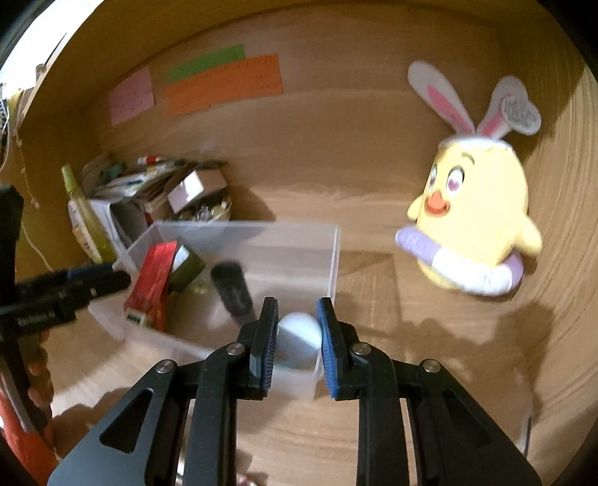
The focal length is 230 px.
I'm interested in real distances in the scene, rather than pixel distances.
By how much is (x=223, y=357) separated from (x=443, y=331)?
0.226 m

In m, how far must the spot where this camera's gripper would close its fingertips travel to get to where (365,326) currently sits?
0.124

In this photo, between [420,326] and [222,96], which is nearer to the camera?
[420,326]

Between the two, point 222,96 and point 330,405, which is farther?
point 222,96

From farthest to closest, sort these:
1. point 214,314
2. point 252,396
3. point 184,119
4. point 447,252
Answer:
point 184,119, point 214,314, point 447,252, point 252,396

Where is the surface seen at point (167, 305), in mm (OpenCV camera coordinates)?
(-151, 68, 238)

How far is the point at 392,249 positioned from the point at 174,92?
0.432 m

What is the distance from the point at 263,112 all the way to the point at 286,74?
67mm

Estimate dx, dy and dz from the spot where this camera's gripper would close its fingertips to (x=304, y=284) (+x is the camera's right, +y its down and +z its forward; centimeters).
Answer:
(1.0, 0.7, 14.7)

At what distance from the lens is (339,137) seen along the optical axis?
0.947 feet

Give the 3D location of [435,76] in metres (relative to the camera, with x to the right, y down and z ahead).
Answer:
(0.165, -0.201, 0.175)

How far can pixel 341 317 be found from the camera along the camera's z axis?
9.21 inches

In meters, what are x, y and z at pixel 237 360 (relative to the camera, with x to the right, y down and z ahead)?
(-0.020, 0.039, 0.072)

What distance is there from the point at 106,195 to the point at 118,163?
7.04 inches

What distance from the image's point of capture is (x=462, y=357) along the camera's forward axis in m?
0.166

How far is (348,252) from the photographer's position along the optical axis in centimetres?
31.7

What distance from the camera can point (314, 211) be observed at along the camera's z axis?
370 millimetres

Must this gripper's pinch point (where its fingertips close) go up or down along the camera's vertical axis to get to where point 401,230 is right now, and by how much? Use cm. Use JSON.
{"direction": "up", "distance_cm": 5.7}

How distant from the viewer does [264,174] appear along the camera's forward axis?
35.1cm

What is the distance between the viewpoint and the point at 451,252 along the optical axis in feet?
0.575

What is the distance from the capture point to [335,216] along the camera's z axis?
1.203 ft

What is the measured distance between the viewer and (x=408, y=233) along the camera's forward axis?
22.5 cm

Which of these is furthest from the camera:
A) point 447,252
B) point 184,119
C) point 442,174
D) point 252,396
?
point 184,119

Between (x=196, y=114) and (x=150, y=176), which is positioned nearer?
(x=150, y=176)

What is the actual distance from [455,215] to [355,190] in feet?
0.572

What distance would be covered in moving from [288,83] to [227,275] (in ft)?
0.859

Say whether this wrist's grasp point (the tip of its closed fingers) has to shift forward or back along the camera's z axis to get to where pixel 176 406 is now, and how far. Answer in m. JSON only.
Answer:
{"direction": "back", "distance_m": 0.075}
